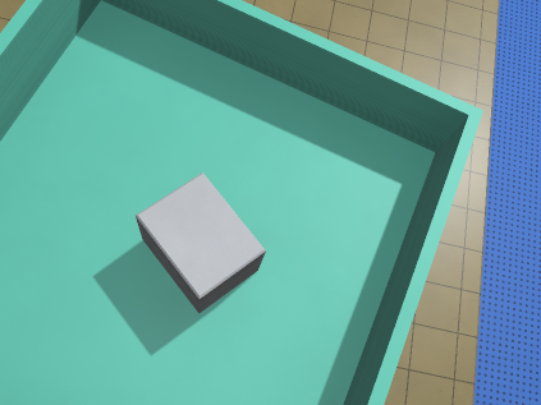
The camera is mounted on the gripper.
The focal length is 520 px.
Need to know the nearer one: pixel (x=310, y=9) or the bin at (x=69, y=293).
Answer:
the bin at (x=69, y=293)
Work out which of pixel (x=166, y=212) and pixel (x=81, y=165) is closer to the camera.
Answer:
pixel (x=166, y=212)
What depth would a depth sensor at the camera report for the block at (x=200, y=242)?
Answer:
27.5 cm
